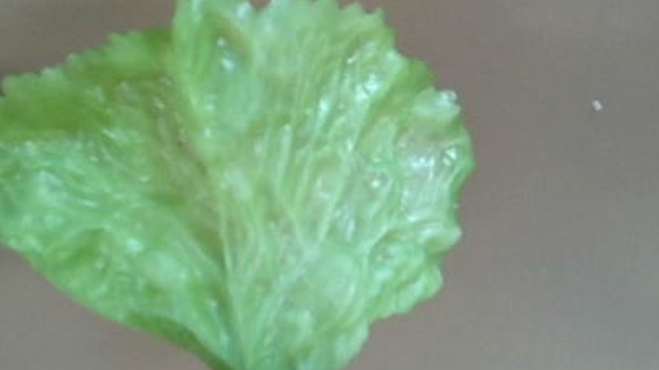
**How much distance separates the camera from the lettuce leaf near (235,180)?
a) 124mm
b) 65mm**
a)

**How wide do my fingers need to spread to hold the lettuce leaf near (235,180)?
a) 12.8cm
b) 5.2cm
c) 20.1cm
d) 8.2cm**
d)

